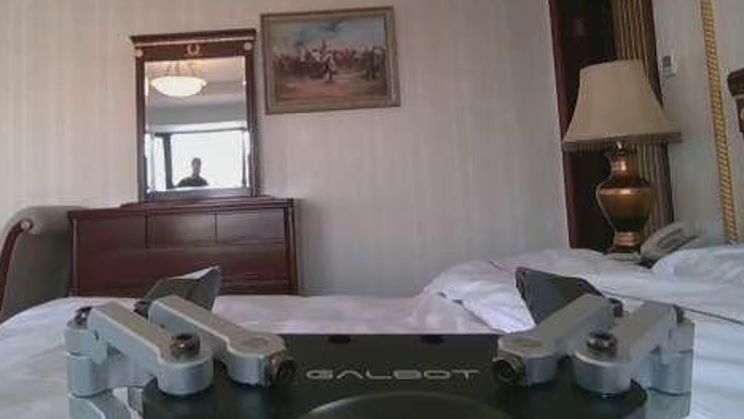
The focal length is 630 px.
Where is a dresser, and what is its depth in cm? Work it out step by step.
Location: (126, 247)
Opposite edges: (73, 249), (296, 244)
Size in pixels = √((296 - 73)² + (249 - 244)²) = 223 px
Physical size ≈ 111.4 cm
Depth = focal length × physical size / size in pixels = 630 × 111.4 / 223 = 314.7 cm
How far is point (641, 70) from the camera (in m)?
2.356
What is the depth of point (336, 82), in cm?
366.2
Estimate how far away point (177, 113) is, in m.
3.605
